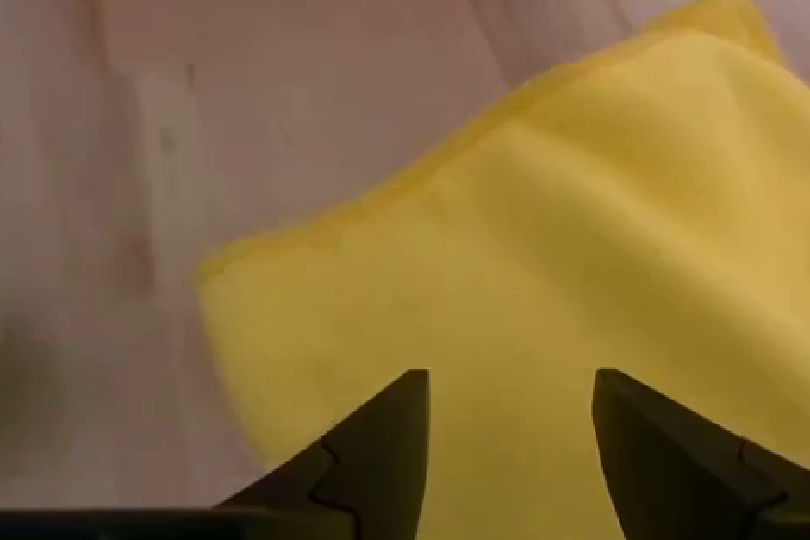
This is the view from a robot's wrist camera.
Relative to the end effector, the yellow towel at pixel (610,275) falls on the right.
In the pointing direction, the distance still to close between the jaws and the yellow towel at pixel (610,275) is 39 mm.
